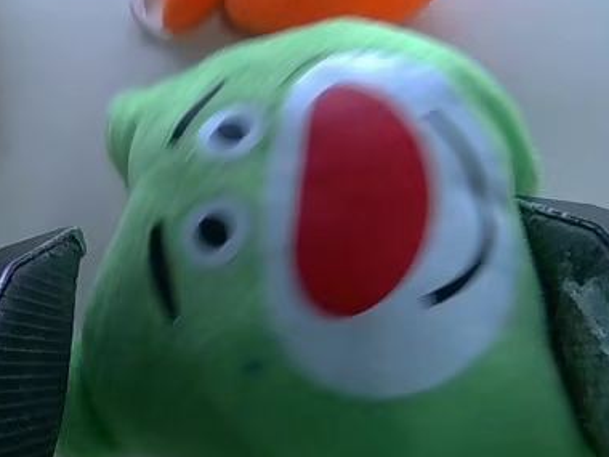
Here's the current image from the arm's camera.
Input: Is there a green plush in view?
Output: yes
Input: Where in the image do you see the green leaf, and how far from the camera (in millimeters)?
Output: not visible
